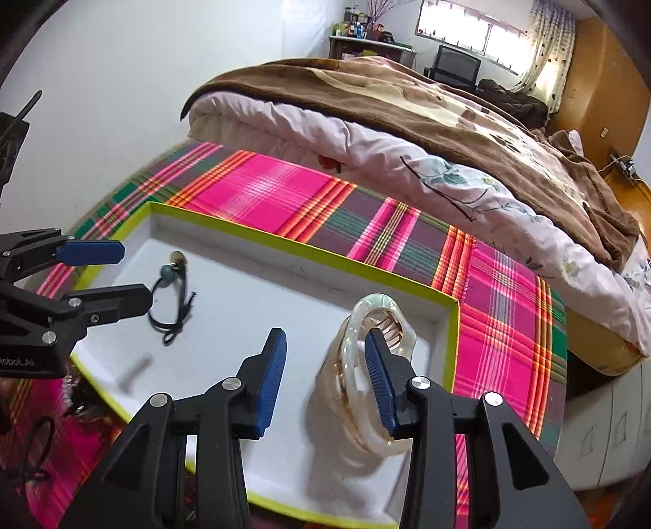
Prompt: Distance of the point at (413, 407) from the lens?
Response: approximately 0.071 m

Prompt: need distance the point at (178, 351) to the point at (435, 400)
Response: approximately 0.160 m

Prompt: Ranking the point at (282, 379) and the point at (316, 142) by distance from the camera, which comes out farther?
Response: the point at (316, 142)

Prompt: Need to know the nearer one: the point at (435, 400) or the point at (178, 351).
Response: the point at (435, 400)

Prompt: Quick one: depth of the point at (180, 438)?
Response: approximately 0.061 m

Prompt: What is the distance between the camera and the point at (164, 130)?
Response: approximately 1.017 m

